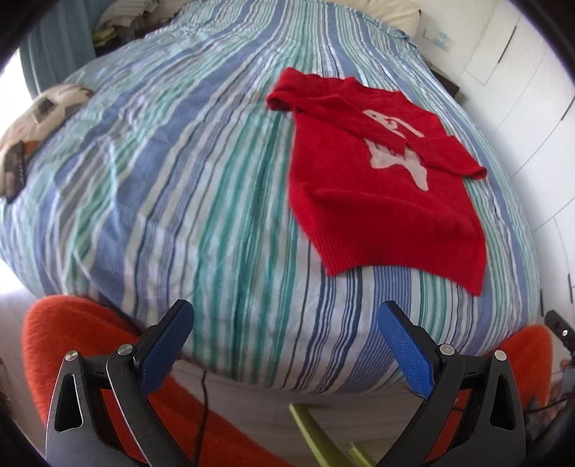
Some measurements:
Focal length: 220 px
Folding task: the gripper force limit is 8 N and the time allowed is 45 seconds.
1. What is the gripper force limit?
8 N
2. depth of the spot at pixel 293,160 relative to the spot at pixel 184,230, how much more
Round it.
6 cm
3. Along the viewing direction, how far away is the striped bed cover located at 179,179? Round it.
25 cm
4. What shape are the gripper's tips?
They are elongated with rounded ends.
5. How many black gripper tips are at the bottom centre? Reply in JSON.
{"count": 2}
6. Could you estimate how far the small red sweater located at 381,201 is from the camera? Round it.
24 cm
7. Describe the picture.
A red long-sleeved garment lies spread out on a striped cloth, with a gripper's black-tipped fingers in the foreground.
